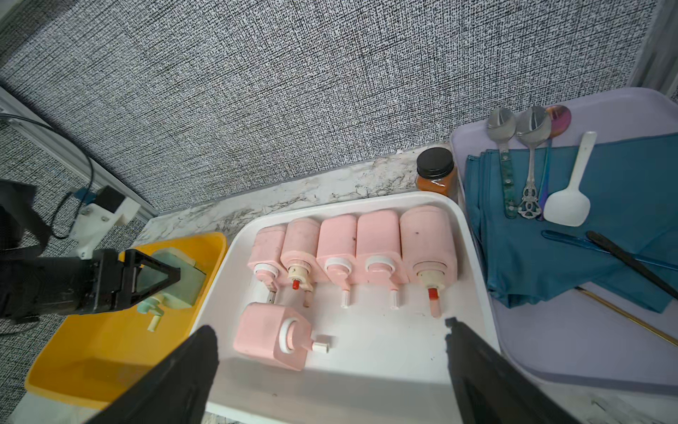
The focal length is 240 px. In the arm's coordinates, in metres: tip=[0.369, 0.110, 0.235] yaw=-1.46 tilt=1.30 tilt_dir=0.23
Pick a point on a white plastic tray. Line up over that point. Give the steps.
White plastic tray: pixel (380, 378)
Where the gripper would land: (416, 422)
Gap right in the image ≈ -0.031 m
Gap up in the image ≈ 0.036 m
Image right, in the arm's axes = (cos(yaw), sin(yaw)) = (cos(-1.46), sin(-1.46)) = (0.111, -0.994)
Image up, in the arm's axes = (-sin(yaw), cos(yaw)) = (0.994, 0.111)
Move = gap right · image right + gap up · image up = -0.031 · (0.111, -0.994) + 0.036 · (0.994, 0.111) = (0.032, 0.035) m
Goal = tip + move = (0.369, 0.110) + (0.032, 0.035) = (0.401, 0.145) m
Distance to move = √(0.032² + 0.035²) = 0.047 m
Lined up to begin with (within 0.02 m)? 0.047 ≥ 0.02, so no
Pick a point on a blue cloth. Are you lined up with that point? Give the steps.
Blue cloth: pixel (535, 267)
Where the gripper would land: (416, 422)
Gap right in the image ≈ 0.154 m
Gap up in the image ≈ 0.108 m
Image right, in the arm's axes = (cos(yaw), sin(yaw)) = (cos(-1.46), sin(-1.46)) = (0.111, -0.994)
Image up, in the arm's axes = (-sin(yaw), cos(yaw)) = (0.994, 0.111)
Move = gap right · image right + gap up · image up = 0.154 · (0.111, -0.994) + 0.108 · (0.994, 0.111) = (0.124, -0.141) m
Goal = tip + move = (0.369, 0.110) + (0.124, -0.141) = (0.493, -0.031) m
Distance to move = √(0.124² + (-0.141)²) = 0.188 m
Lined up (within 0.02 m)? 0.188 ≥ 0.02, so no
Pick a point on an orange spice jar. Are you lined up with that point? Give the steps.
Orange spice jar: pixel (436, 170)
Where the gripper would land: (416, 422)
Gap right in the image ≈ 0.092 m
Gap up in the image ≈ 0.208 m
Image right, in the arm's axes = (cos(yaw), sin(yaw)) = (cos(-1.46), sin(-1.46)) = (0.111, -0.994)
Image up, in the arm's axes = (-sin(yaw), cos(yaw)) = (0.994, 0.111)
Move = gap right · image right + gap up · image up = 0.092 · (0.111, -0.994) + 0.208 · (0.994, 0.111) = (0.217, -0.068) m
Goal = tip + move = (0.369, 0.110) + (0.217, -0.068) = (0.586, 0.042) m
Distance to move = √(0.217² + (-0.068)²) = 0.227 m
Lined up (within 0.02 m)? 0.227 ≥ 0.02, so no
